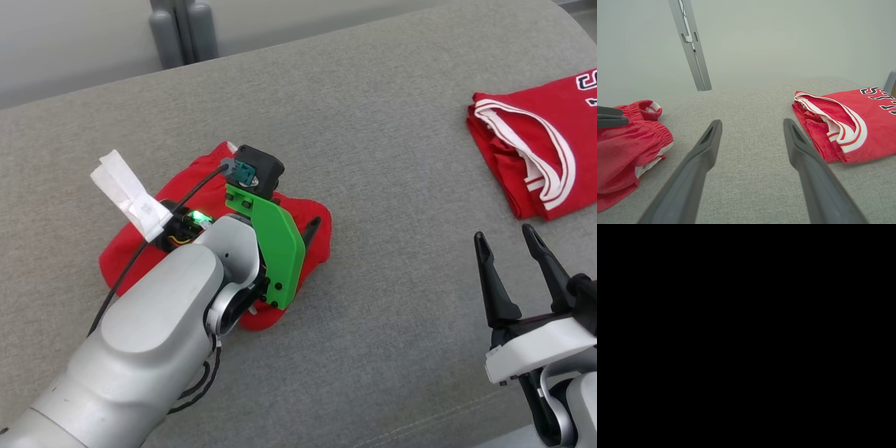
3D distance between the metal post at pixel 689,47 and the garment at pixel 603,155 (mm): 595
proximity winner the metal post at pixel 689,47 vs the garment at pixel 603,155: garment
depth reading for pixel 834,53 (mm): 713
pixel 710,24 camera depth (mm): 620
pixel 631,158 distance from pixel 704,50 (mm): 593
